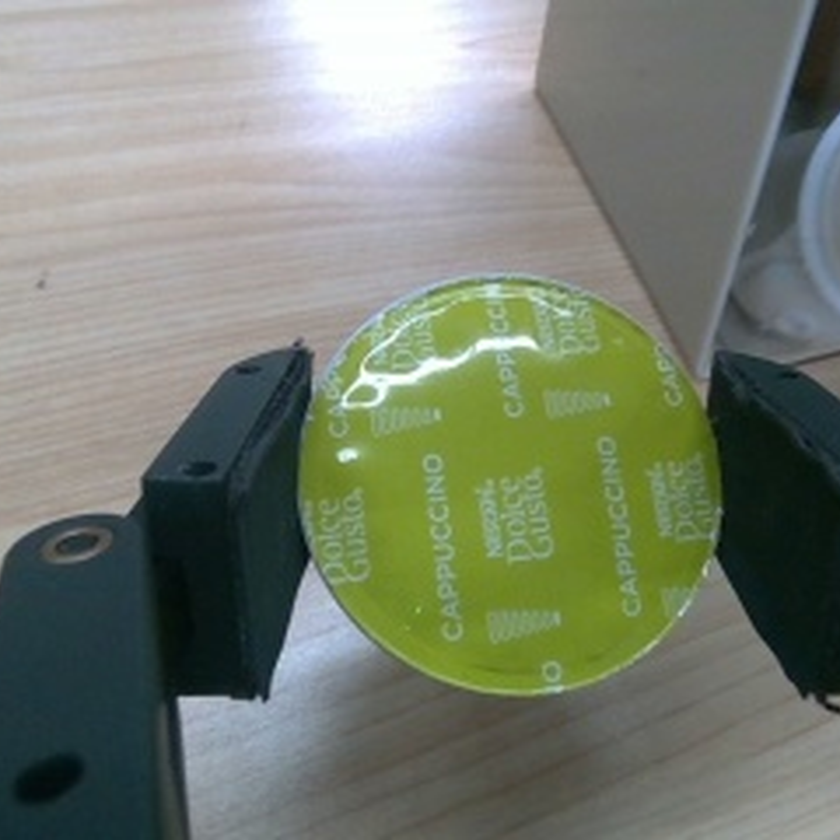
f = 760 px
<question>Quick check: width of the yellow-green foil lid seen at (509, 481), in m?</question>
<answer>0.049 metres</answer>
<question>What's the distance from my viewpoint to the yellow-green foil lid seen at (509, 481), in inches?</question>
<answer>3.3 inches</answer>
